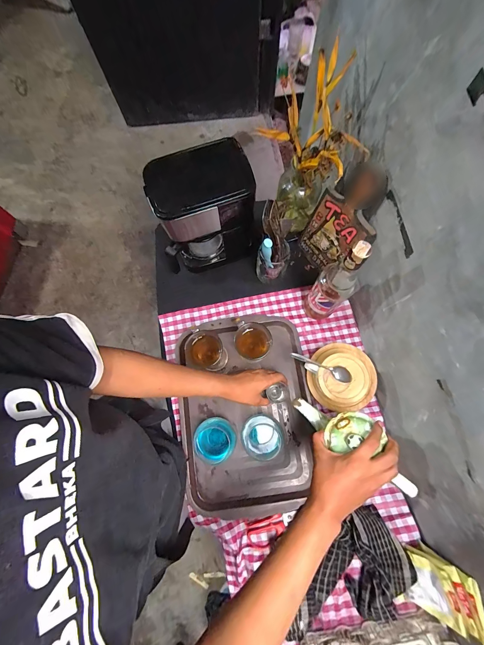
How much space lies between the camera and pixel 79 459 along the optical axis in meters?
0.26

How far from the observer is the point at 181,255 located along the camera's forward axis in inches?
26.99

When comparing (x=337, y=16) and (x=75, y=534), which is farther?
(x=337, y=16)

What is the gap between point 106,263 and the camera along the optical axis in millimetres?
1577

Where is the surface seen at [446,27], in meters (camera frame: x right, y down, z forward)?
(0.246, -0.355, 0.325)

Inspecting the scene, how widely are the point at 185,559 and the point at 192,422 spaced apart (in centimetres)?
101.4

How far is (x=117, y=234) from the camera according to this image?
1.59 meters

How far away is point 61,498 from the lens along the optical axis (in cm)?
23.7

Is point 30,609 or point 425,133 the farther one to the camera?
point 425,133

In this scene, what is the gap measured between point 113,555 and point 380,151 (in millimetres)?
704

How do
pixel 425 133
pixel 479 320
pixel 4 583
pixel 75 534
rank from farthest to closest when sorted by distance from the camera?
pixel 425 133, pixel 479 320, pixel 75 534, pixel 4 583

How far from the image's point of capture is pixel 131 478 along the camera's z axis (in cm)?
34.3

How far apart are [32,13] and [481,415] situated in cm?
259.8

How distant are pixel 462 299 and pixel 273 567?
1.390ft

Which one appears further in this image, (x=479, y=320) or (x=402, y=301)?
(x=402, y=301)

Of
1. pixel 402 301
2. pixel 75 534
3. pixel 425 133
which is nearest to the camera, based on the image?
pixel 75 534

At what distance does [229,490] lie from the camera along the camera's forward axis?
60.1 centimetres

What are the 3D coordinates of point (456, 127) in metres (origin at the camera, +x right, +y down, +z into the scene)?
(0.266, -0.241, 0.334)

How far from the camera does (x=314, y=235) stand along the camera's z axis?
67.5 centimetres

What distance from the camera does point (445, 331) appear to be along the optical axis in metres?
0.41

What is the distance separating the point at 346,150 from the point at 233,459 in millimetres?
739

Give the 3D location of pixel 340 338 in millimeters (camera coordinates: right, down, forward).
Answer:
(250, 41, 683)

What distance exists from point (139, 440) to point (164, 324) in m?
0.37
